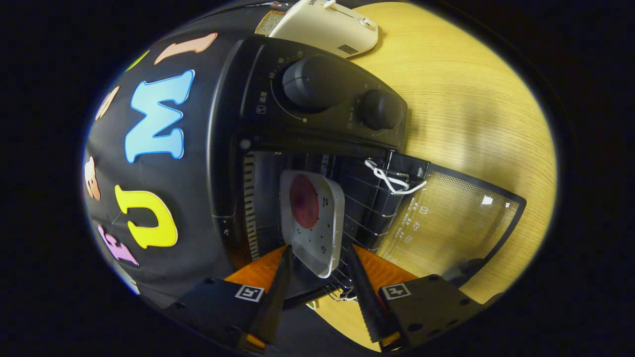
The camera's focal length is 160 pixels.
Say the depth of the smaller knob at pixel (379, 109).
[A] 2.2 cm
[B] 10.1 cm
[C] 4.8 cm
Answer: B
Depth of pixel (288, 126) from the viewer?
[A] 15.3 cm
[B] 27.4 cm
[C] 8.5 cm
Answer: C
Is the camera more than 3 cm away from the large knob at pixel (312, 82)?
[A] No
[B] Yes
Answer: B
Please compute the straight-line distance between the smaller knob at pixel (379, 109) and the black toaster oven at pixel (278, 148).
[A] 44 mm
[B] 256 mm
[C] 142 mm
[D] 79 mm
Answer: D
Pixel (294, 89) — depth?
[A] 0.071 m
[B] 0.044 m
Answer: A
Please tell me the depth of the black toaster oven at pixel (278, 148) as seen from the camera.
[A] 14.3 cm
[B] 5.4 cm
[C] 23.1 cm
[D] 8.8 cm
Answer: D
